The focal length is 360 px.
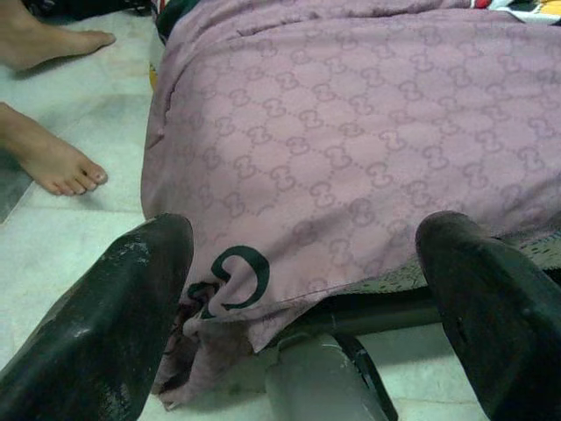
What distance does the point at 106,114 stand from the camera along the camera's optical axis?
814 millimetres

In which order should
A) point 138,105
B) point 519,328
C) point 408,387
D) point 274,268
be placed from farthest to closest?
point 138,105 > point 408,387 > point 274,268 > point 519,328

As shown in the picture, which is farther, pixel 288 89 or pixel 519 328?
pixel 288 89

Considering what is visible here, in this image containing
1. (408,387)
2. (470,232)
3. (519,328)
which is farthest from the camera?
(408,387)

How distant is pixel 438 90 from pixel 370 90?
42 millimetres

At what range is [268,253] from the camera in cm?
20.0

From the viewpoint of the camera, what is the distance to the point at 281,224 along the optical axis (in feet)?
0.648

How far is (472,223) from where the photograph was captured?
8.8 cm

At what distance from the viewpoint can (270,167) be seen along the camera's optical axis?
0.205 metres

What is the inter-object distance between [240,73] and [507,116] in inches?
6.56

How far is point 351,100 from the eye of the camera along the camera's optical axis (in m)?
0.218

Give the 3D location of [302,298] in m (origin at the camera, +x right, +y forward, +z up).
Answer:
(0.011, 0.206, -0.051)

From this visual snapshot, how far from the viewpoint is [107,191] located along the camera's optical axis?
72.1 cm

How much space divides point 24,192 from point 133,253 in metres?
0.813

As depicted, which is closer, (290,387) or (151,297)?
(151,297)

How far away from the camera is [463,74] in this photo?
22.3cm

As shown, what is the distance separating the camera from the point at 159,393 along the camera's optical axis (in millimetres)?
502

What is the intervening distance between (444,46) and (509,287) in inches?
8.59

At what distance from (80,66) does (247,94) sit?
33.62 inches

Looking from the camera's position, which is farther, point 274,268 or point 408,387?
point 408,387

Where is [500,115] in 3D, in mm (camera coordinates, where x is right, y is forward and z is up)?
(129, 211, 57)

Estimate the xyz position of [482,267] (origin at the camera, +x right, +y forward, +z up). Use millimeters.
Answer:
(39, 69, -11)

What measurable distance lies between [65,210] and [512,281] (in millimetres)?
790
